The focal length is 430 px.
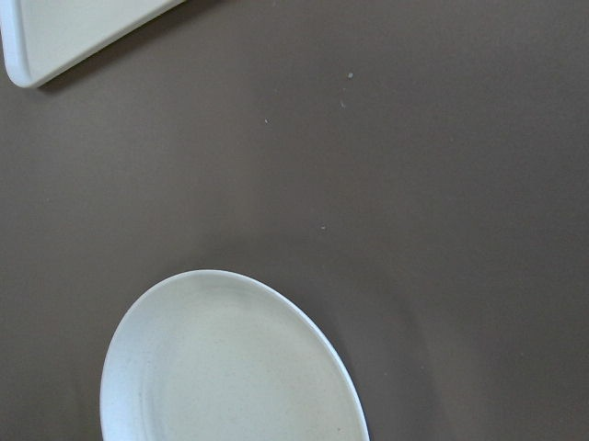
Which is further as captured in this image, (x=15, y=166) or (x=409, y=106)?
(x=15, y=166)

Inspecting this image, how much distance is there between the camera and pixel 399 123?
0.265m

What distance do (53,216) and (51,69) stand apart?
0.449 ft

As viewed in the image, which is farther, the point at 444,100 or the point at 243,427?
the point at 243,427

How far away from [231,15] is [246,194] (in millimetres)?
134

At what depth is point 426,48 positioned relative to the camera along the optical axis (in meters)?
0.258

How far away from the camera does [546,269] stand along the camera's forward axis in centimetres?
23.2

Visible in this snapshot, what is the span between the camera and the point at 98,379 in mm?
379

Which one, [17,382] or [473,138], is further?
[17,382]

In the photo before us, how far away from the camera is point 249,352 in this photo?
30.6cm

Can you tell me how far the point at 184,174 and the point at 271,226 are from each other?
88 mm

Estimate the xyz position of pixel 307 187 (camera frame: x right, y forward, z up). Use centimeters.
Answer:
(0.8, 29.2, 2.1)

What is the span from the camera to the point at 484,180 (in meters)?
0.245

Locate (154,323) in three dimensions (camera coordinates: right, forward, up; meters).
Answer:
(-0.107, 0.320, -0.079)

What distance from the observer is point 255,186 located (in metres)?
0.309

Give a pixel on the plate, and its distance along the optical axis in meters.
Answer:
(231, 368), 0.313 meters

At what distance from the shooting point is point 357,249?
0.910 feet

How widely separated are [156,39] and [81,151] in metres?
0.123
